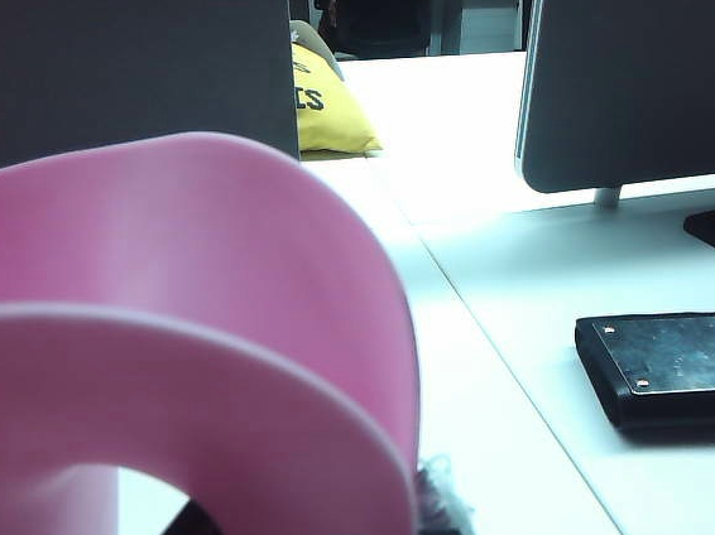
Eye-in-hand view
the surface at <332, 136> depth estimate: 66.7 cm
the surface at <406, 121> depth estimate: 80.8 cm
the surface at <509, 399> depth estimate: 33.3 cm
